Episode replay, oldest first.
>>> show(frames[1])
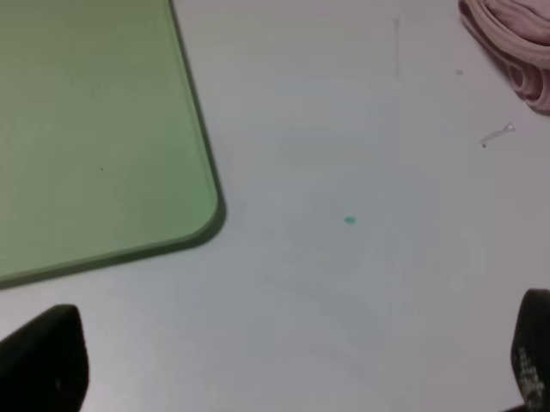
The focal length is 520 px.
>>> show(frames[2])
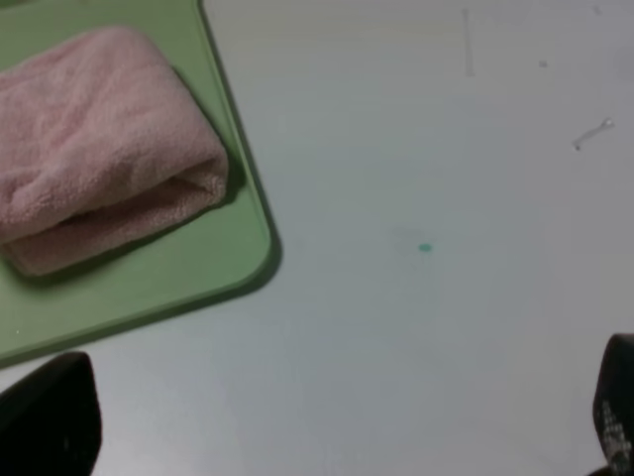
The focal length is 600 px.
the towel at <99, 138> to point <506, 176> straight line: 280 millimetres
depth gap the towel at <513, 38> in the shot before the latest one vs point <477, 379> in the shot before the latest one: 133 millimetres
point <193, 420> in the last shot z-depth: 351 millimetres
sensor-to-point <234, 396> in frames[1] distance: 333 millimetres
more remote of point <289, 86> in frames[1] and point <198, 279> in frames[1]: point <289, 86> in frames[1]
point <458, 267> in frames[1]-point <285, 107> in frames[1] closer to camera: point <458, 267> in frames[1]
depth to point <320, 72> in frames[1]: 494 millimetres
